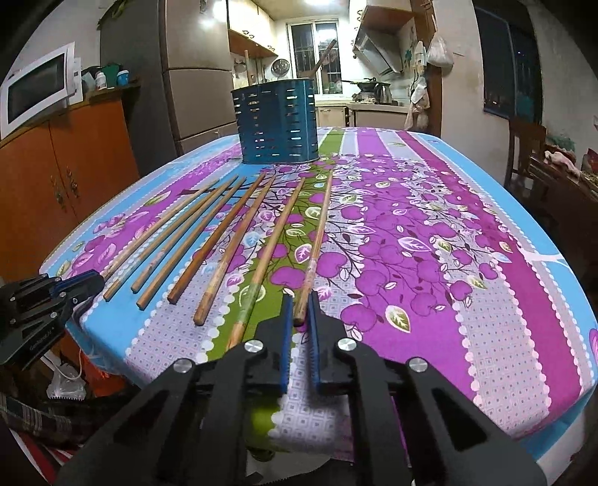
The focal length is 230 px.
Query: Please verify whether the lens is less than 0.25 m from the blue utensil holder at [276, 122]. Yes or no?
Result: no
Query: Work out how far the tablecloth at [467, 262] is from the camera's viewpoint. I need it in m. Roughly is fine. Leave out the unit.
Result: 0.15
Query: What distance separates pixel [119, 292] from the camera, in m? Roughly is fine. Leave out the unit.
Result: 0.15
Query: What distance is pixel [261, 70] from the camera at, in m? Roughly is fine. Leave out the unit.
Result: 2.72
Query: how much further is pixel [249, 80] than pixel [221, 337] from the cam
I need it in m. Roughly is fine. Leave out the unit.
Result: 2.37
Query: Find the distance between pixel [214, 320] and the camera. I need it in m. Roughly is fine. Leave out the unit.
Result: 0.13
